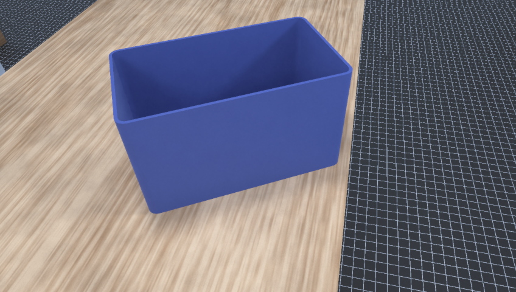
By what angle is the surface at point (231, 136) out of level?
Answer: 90 degrees
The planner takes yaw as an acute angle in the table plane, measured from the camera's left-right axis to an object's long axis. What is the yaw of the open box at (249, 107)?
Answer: 18 degrees
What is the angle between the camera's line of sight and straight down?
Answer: 46 degrees
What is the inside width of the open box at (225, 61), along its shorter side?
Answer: 5.3 in
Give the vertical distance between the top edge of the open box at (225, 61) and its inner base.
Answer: 5.3 in
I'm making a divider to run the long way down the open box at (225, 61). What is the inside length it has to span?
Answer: 9.4 in
